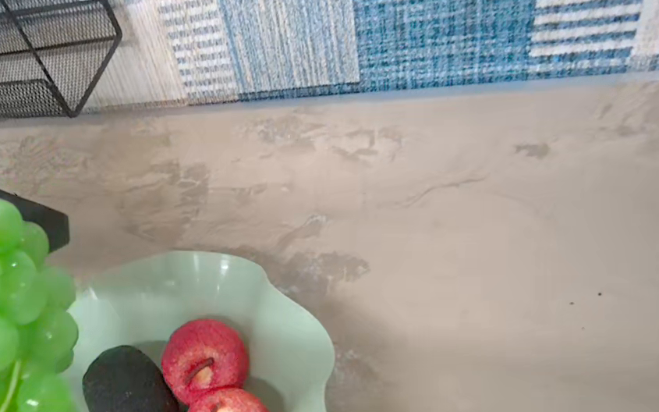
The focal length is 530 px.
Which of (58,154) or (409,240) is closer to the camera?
(409,240)

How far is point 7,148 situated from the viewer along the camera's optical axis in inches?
24.05

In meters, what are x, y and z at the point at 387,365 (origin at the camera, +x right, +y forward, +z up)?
(0.033, 0.349, -0.095)

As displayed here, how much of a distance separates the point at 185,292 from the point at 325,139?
0.684ft

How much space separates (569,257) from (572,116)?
12.9 cm

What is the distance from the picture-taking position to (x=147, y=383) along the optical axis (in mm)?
298

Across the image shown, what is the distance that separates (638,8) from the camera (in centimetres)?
50.1

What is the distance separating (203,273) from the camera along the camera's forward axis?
352 mm

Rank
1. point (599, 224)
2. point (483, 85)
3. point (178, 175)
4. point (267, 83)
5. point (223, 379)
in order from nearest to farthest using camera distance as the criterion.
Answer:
point (223, 379) → point (599, 224) → point (178, 175) → point (483, 85) → point (267, 83)

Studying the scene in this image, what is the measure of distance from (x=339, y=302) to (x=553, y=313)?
12.4 centimetres

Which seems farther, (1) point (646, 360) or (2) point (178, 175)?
(2) point (178, 175)

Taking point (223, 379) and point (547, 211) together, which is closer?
point (223, 379)

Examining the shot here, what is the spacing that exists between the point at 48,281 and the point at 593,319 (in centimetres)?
30.9

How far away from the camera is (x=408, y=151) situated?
1.570ft

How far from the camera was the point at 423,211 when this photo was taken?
432mm

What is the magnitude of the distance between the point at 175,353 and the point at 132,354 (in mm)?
30

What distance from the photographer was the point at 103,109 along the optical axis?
62.3 cm

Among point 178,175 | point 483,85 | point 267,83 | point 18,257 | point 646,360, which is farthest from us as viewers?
point 267,83

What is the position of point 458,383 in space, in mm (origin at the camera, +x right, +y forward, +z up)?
(71, 336, -99)

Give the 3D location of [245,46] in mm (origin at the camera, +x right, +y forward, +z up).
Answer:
(-92, 567, 154)

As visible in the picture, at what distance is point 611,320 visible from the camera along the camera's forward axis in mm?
356

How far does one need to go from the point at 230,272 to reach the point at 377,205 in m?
0.143

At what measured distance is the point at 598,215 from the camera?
40.8 centimetres
